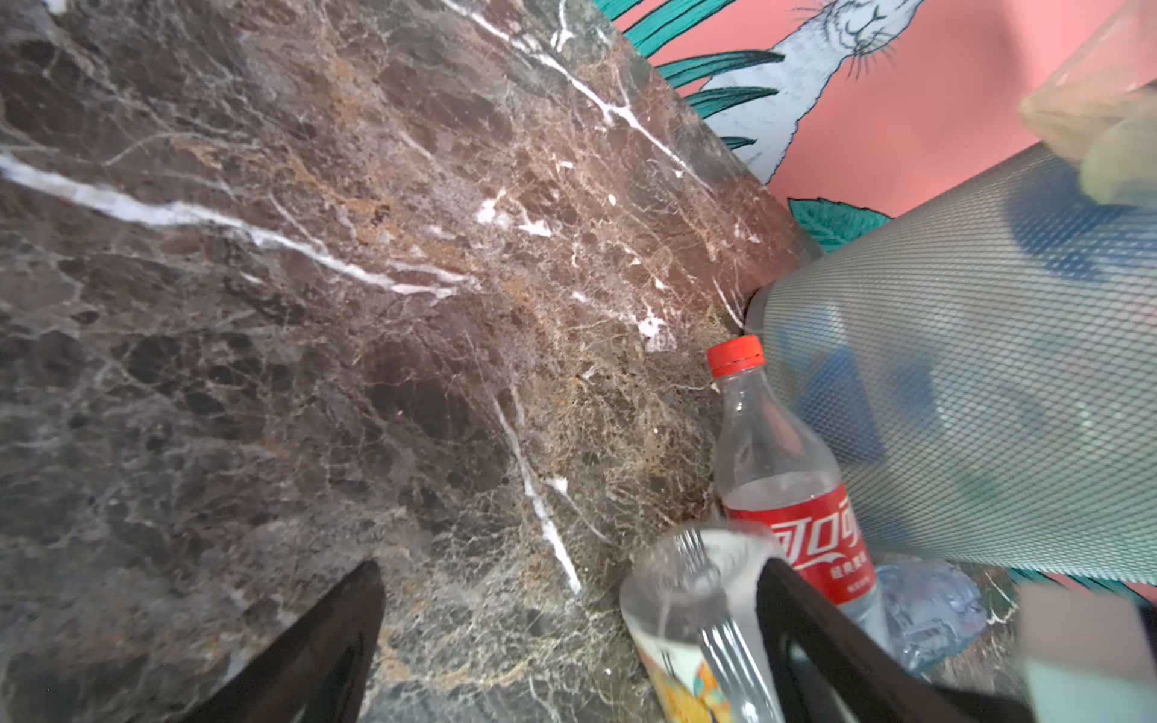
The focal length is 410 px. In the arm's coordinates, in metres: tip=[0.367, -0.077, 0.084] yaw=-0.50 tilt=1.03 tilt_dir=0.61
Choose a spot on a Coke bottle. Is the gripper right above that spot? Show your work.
Coke bottle: at (777, 470)
Spot straight below the gripper: (445, 568)
Error right in the picture ≈ 0.154 m
Error up in the picture ≈ 0.037 m
Picture right, in the arm's axes = (cos(yaw), sin(yaw)) = (cos(-0.50), sin(-0.50)) = (0.878, -0.479)
Picture up, in the arm's axes = (-sin(yaw), cos(yaw)) = (0.479, 0.878)
Move = error right × picture right + error up × picture up = 0.154 × (0.878, -0.479) + 0.037 × (0.479, 0.878) = (0.153, -0.041) m
Target = tip + move = (0.367, -0.077) + (0.153, -0.041) = (0.520, -0.118) m
Length of the move = √(0.153² + (-0.041)²) = 0.158 m
Lined up (within 0.02 m)? 0.158 ≥ 0.02, so no
